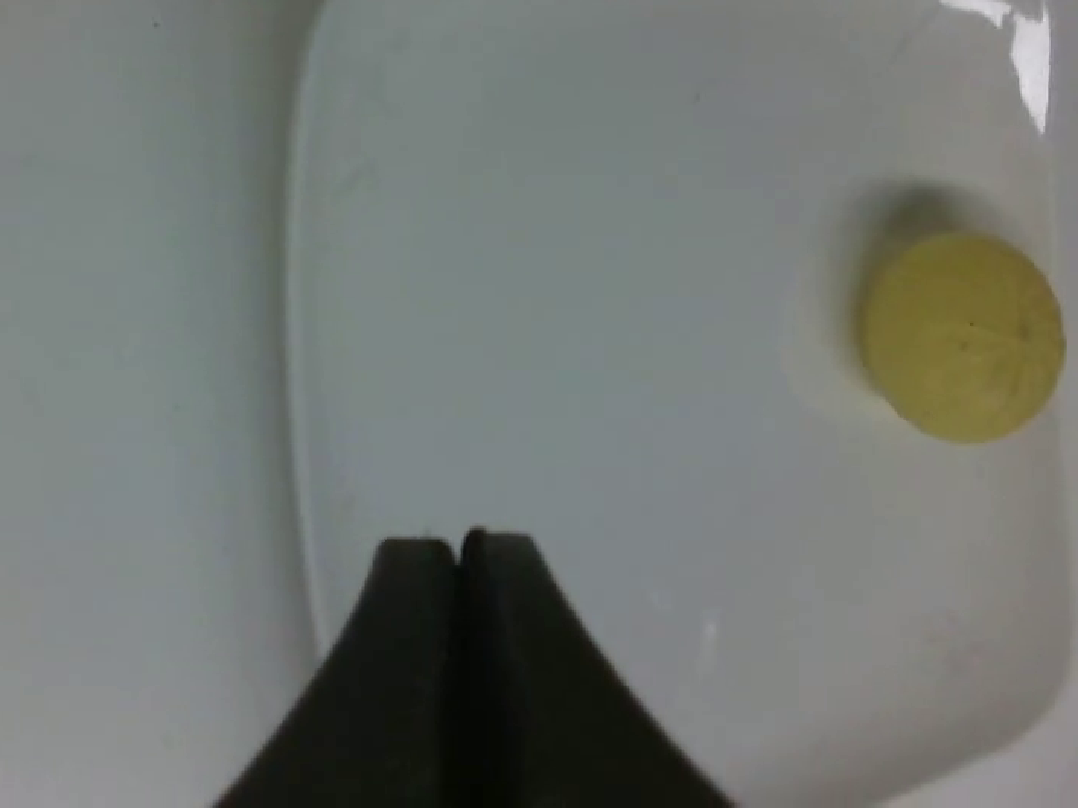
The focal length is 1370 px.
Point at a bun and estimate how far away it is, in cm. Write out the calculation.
Location: (959, 335)
Edges: (948, 230), (968, 444)
Span in pixels = sqrt((968 - 948)^2 + (444 - 230)^2) = 215 px
Physical span ≈ 5.6 cm
Depth = focal length * physical span / span in pixels = 1370 * 5.6 / 215 = 35.7 cm
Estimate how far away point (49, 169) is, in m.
0.269
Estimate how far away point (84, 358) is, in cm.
27.4
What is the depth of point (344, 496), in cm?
30.2
